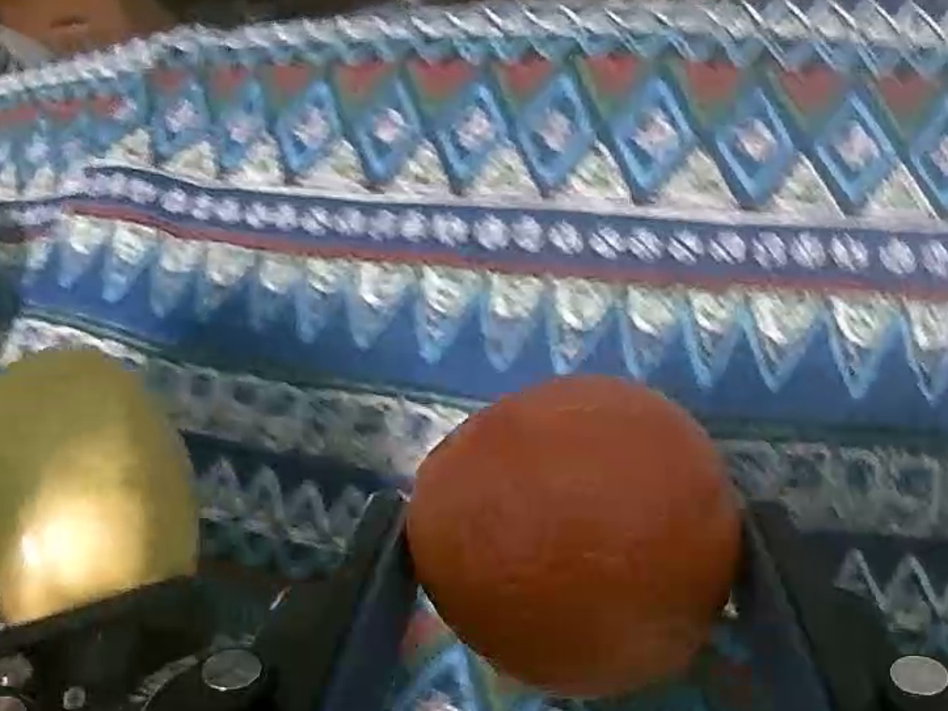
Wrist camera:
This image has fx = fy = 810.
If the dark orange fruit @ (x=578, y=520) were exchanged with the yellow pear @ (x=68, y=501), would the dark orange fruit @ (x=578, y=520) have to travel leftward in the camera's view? Yes.
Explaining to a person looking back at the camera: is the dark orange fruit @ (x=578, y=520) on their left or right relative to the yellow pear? Left.
